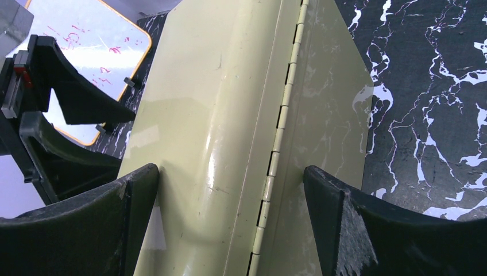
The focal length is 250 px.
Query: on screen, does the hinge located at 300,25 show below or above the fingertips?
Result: Above
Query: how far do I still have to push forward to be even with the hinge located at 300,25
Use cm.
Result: 5.9 cm
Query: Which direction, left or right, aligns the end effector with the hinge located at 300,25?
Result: Right
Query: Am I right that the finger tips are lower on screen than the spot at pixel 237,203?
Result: No
